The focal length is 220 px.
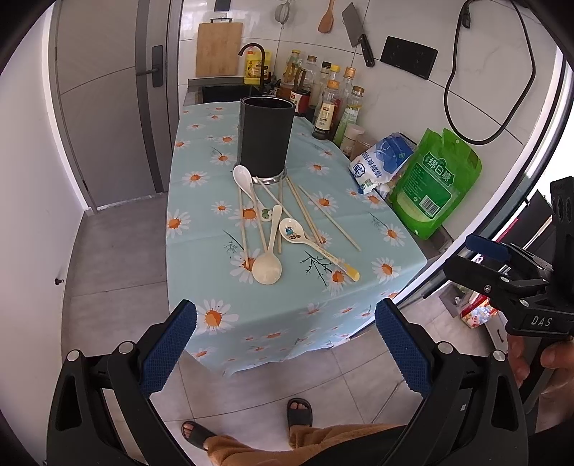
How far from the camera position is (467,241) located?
0.186 m

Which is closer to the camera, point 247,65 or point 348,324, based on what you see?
point 348,324

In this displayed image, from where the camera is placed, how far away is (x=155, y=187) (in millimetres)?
1486

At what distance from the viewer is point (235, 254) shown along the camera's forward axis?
12.94 inches

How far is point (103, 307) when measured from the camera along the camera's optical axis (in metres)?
0.945

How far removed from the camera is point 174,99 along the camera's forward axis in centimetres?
103.4

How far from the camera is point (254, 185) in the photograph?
1.446ft

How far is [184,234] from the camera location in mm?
336

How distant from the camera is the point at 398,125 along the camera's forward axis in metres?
0.462

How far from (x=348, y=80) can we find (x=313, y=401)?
4.390 ft

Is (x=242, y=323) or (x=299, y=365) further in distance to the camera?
(x=299, y=365)

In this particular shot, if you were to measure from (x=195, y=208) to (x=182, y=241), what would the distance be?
0.076 metres

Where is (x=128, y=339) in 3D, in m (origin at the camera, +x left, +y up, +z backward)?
(0.876, -0.544, -0.888)

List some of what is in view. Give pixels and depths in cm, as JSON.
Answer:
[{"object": "white spoon", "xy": [243, 177], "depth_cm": 42.7}, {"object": "daisy-print tablecloth", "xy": [201, 258], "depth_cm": 31.3}, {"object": "blue-white bag", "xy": [382, 161], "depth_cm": 47.7}, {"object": "cream spoon", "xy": [267, 267], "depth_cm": 31.0}, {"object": "tall black utensil holder", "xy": [266, 136], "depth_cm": 37.4}, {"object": "picture spoon", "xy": [293, 229], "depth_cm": 37.4}]

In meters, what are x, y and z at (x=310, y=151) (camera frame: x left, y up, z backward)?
(-0.060, 0.245, -0.579)

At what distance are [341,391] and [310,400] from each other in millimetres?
173

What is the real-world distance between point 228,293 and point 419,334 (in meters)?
0.255

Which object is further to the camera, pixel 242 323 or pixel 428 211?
pixel 428 211
